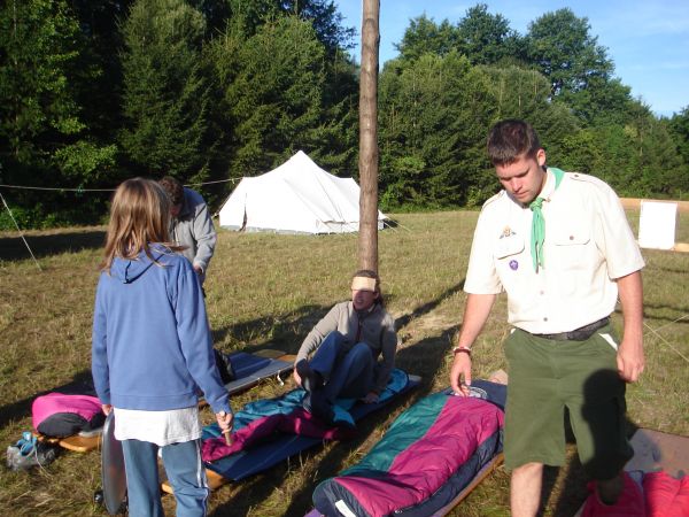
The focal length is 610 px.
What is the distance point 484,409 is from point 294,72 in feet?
88.4

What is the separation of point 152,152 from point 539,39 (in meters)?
50.1

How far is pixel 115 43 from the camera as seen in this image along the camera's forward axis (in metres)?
24.6

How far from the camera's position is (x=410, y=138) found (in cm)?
3366

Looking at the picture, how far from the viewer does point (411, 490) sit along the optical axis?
9.70ft

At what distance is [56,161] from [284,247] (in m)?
9.91

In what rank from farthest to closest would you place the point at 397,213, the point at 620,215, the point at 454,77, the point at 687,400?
the point at 454,77 > the point at 397,213 > the point at 687,400 > the point at 620,215

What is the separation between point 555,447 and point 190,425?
1.53 m

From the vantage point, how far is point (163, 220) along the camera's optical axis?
7.85ft

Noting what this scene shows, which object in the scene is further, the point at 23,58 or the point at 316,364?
the point at 23,58

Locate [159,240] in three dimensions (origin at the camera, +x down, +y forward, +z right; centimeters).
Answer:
(-7, 237, -72)

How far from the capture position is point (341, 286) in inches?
378

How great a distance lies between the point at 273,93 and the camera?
27984mm

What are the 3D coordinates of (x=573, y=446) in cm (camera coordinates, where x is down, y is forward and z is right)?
(125, 405, 153)

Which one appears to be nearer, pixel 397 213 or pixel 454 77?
pixel 397 213

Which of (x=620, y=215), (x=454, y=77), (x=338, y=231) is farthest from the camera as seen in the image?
(x=454, y=77)

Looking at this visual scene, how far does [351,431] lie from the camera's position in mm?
4043

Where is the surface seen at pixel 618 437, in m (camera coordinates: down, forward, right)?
(0.74, 2.52, 1.14)

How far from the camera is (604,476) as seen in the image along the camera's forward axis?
2600 millimetres

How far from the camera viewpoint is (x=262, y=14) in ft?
108

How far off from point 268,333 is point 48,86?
1603 centimetres

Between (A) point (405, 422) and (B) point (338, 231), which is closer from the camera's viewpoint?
(A) point (405, 422)

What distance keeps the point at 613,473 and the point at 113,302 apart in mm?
2192
